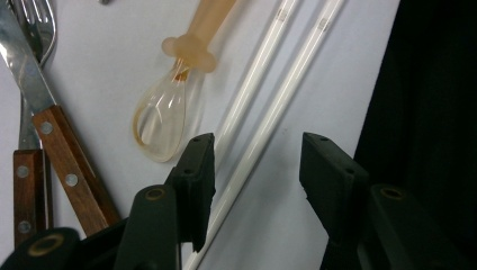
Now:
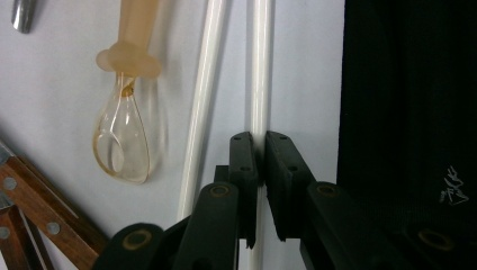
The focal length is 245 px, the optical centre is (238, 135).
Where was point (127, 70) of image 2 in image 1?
[187, 59]
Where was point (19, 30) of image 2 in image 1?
[99, 1]
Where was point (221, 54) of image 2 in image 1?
[267, 70]
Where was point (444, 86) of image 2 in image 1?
[443, 154]
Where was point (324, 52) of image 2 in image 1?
[355, 93]
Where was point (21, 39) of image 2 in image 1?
[98, 8]
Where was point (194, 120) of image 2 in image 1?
[227, 119]
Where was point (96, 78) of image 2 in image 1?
[152, 58]
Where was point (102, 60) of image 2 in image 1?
[168, 45]
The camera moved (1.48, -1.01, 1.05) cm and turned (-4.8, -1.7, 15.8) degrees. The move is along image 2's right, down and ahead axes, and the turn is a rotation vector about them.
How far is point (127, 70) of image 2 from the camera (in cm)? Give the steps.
Same point in image 1: (187, 59)
Lens distortion: small
With the camera's turn undone = (187, 59) rotated by (4.8, 1.7, -15.8) degrees = (171, 53)
Parallax in x = 171 - 127 = 44 px
Pixels from centre = 171 - 238 = -67 px
Depth = (focal length * move right - pixels from centre * move ahead) / parallax = (245 * 1.48 - (-67) * 1.05) / 44 = (362.6 - (-70.35)) / 44 = 432.95 / 44 = 9.8 cm
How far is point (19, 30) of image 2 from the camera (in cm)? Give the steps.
Same point in image 1: (99, 1)
Lens distortion: small
With the camera's turn undone = (99, 1) rotated by (4.8, 1.7, -15.8) degrees = (68, 20)
Parallax in x = 68 - 19 = 49 px
Pixels from centre = 68 - 238 = -170 px
Depth = (focal length * move right - pixels from centre * move ahead) / parallax = (245 * 1.48 - (-170) * 1.05) / 49 = (362.6 - (-178.5)) / 49 = 541.1 / 49 = 11.0 cm
